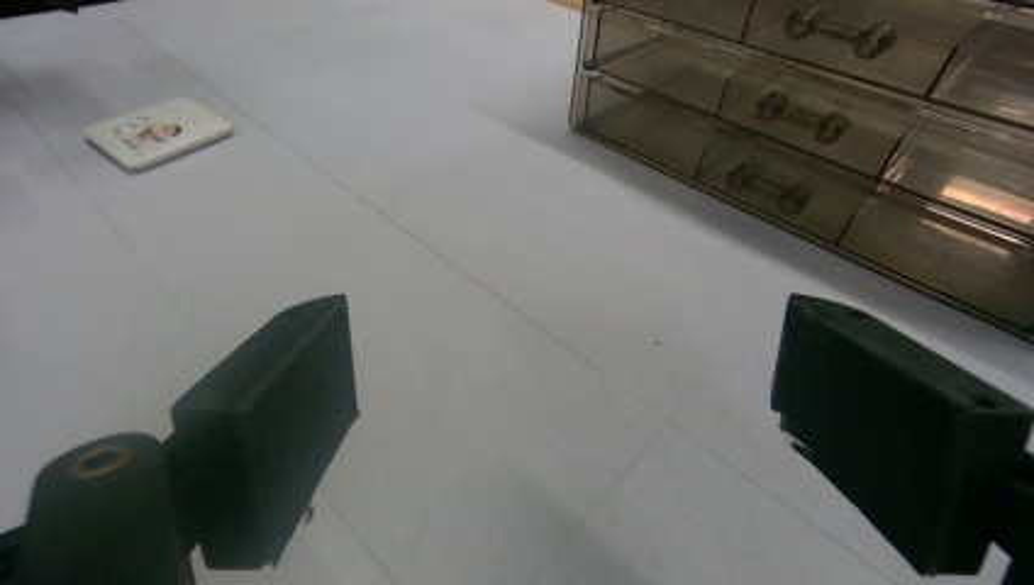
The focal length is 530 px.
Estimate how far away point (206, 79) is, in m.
0.34
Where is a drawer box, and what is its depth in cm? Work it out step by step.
Pixel: (803, 191)
Edge pixels: (705, 152), (852, 212)
Size in the image = √((852 - 705)² + (212 - 152)²) = 159 px
Physical size ≈ 6.8 cm
Distance = focal length × physical size / size in the image = 530 × 6.8 / 159 = 22.7 cm
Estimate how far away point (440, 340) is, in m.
0.20
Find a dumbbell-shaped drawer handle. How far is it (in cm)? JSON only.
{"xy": [871, 40], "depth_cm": 18.9}
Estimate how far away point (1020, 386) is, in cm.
18.7
